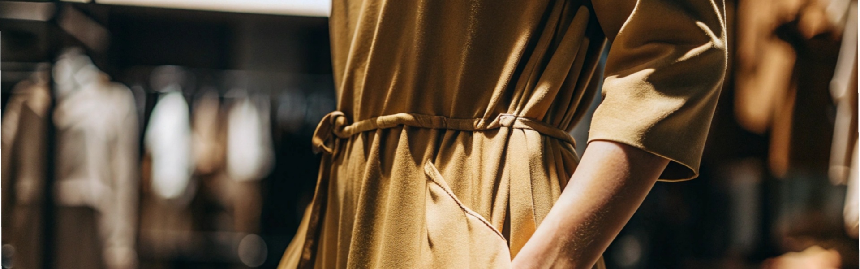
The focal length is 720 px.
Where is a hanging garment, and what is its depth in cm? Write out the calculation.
Position in the image: (170, 147)
Opposite edges: (169, 90), (172, 199)
Span in pixels = √((172 - 169)² + (199 - 90)²) = 109 px
Real span ≈ 60.0 cm
Depth = focal length × real span / span in pixels = 720 × 60.0 / 109 = 396.3 cm
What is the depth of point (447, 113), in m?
1.362
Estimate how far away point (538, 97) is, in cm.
131.4
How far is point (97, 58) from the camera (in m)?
3.887
